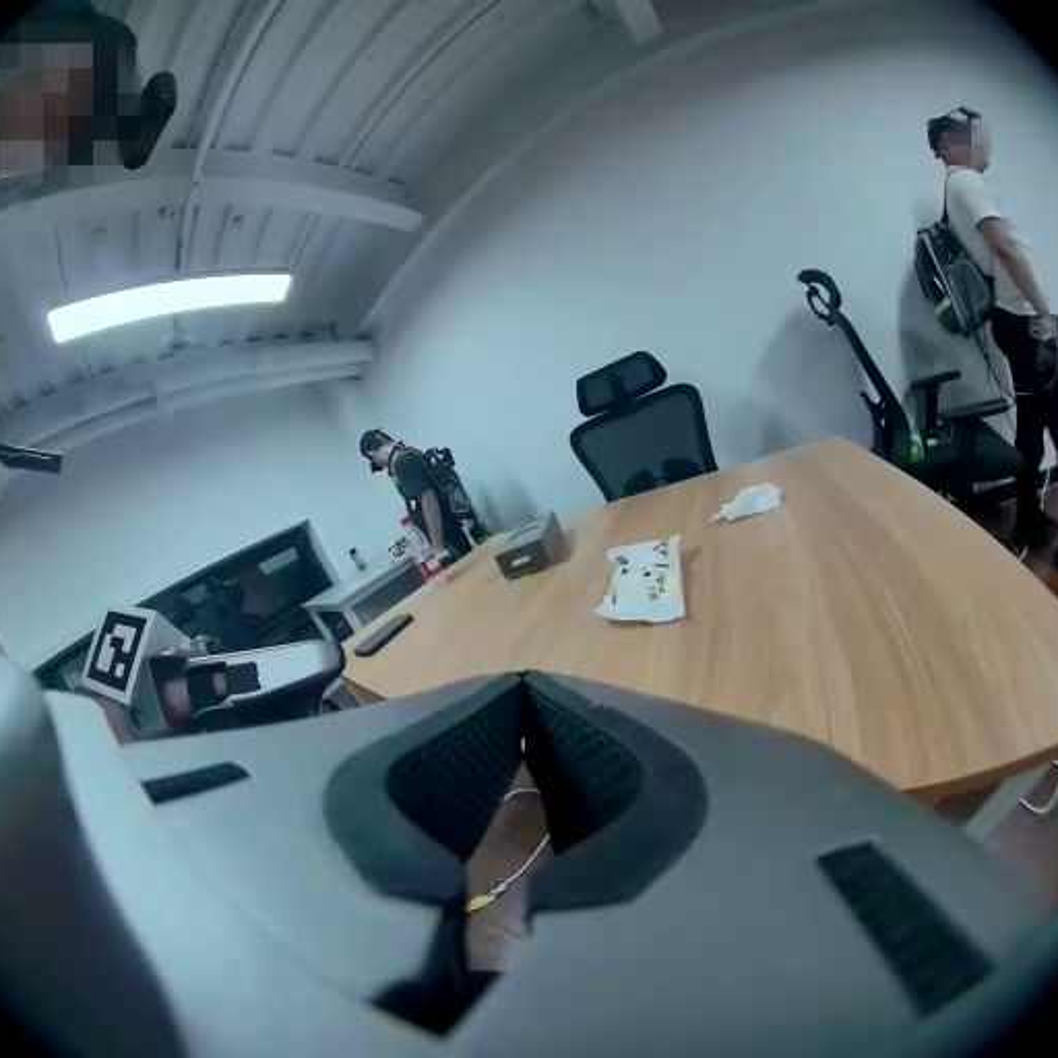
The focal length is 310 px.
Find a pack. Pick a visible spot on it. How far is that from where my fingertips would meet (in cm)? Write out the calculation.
Where the fingertips would meet: at (500, 671), depth ~ 10.7 cm
Pack: at (645, 579), depth ~ 38.2 cm
Ahead = object depth - fingertip depth = 38.2 - 10.7 = 27.5 cm
Right of the fingertips ~ 16.9 cm
Down from the fingertips ~ 1.9 cm
Straight-line distance = sqrt(ahead**2 + right**2 + down**2) = sqrt(27.5**2 + 16.9**2 + 1.9**2) = 32.3 cm
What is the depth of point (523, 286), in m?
1.540
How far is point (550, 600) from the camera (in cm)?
52.3
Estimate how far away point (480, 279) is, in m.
1.650
